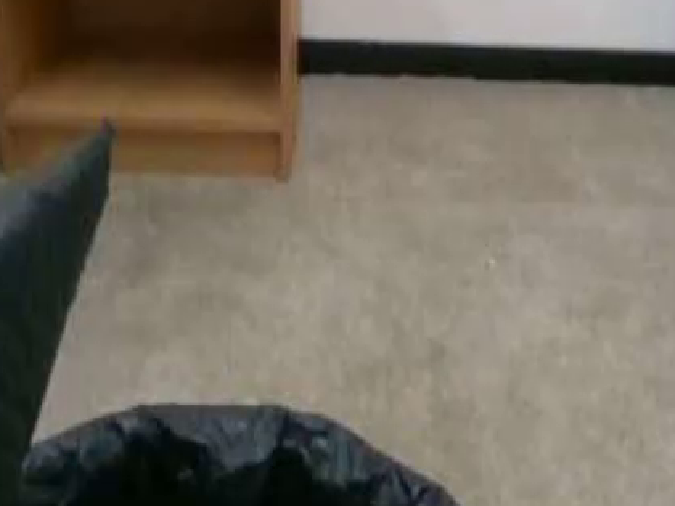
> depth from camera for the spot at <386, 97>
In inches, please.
approximately 51.2 inches
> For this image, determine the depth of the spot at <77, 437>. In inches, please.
approximately 12.7 inches
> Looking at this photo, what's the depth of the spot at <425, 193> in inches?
approximately 42.4 inches
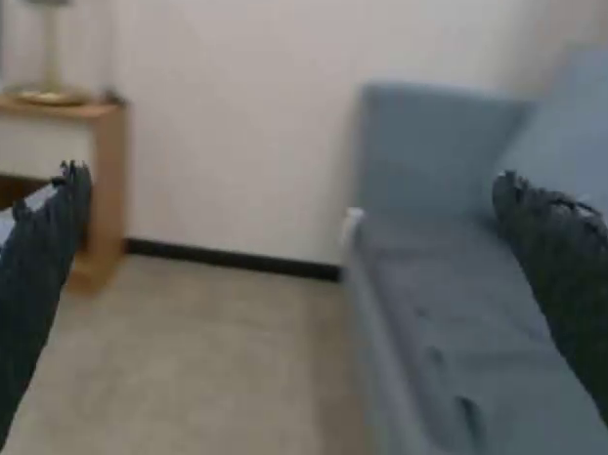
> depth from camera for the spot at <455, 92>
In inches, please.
approximately 61.2 inches
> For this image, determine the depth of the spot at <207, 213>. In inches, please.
approximately 68.5 inches
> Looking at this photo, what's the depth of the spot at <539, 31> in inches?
approximately 65.8 inches
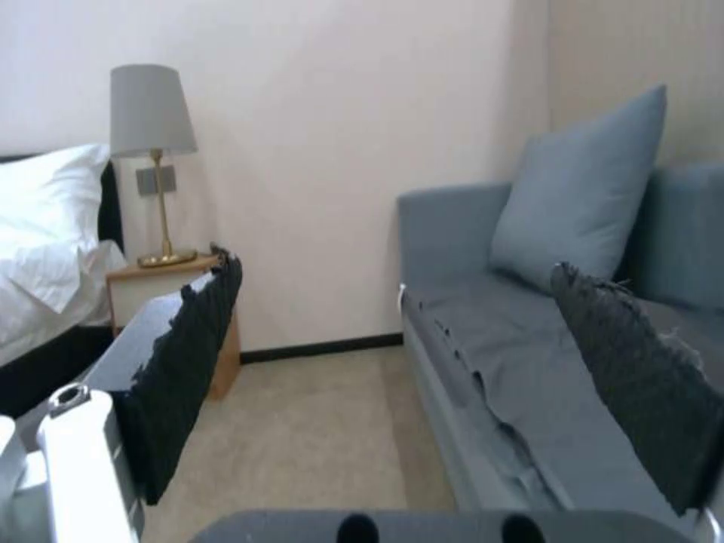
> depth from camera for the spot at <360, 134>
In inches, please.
approximately 69.1 inches
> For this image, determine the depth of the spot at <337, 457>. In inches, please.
approximately 44.6 inches
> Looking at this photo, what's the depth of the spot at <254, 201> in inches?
approximately 69.7 inches
